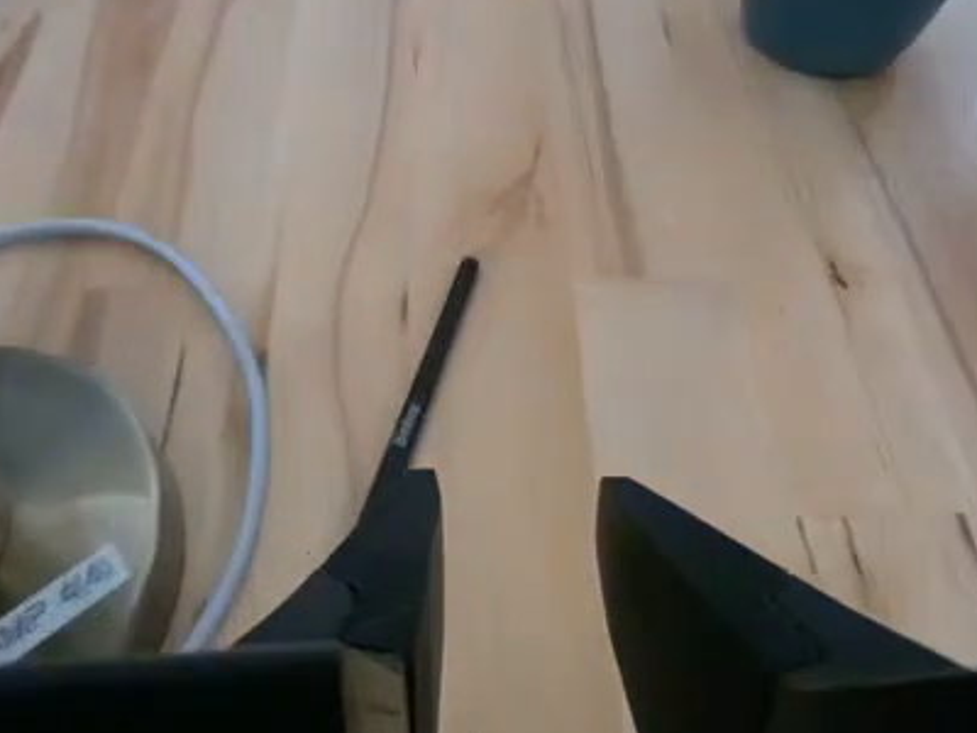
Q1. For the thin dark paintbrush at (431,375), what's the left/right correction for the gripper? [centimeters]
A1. 2.0 centimeters to the left

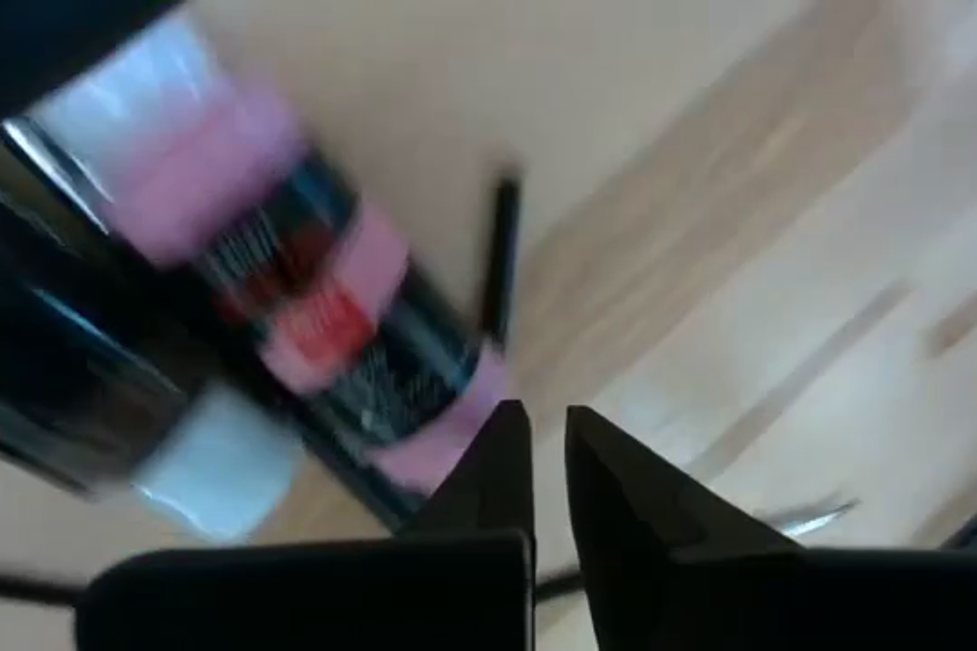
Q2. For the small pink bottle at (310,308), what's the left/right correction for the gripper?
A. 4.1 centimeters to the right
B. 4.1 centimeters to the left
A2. B. 4.1 centimeters to the left

